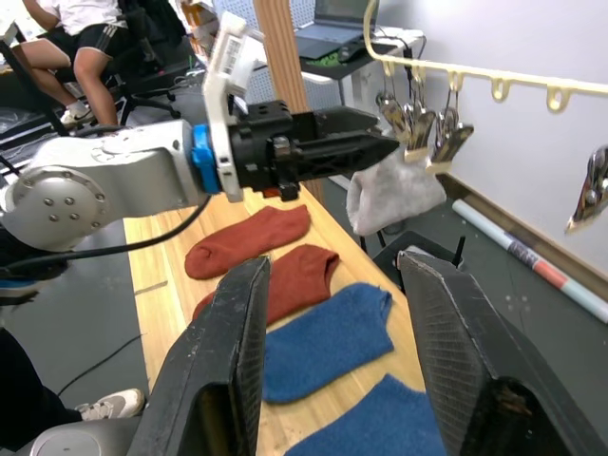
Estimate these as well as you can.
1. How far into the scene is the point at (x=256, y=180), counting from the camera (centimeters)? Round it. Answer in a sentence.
Seen from the camera, the point at (x=256, y=180) lies at a depth of 27 cm.
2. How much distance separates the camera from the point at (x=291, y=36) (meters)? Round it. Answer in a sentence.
Relative to the camera, the point at (x=291, y=36) sits at a depth of 0.57 m.
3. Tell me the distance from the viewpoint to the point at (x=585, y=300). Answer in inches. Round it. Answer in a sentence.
In camera coordinates, the point at (x=585, y=300) has a depth of 39 in.
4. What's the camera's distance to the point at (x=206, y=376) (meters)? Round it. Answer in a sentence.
The estimated depth of the point at (x=206, y=376) from the camera is 0.06 m.
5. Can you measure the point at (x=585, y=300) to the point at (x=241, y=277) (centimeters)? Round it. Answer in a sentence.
The distance of the point at (x=585, y=300) from the point at (x=241, y=277) is about 121 cm.
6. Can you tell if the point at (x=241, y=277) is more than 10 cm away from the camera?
no
